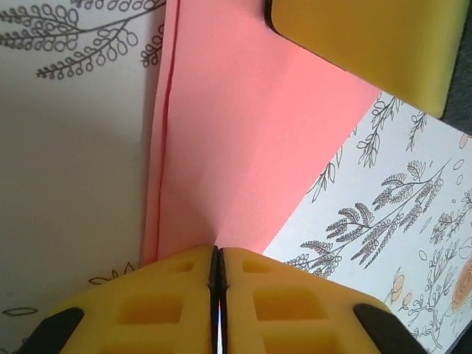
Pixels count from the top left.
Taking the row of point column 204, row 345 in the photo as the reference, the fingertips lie above it.
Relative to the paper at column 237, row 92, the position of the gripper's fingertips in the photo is lower.
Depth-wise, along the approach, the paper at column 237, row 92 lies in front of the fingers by 1.2 cm.
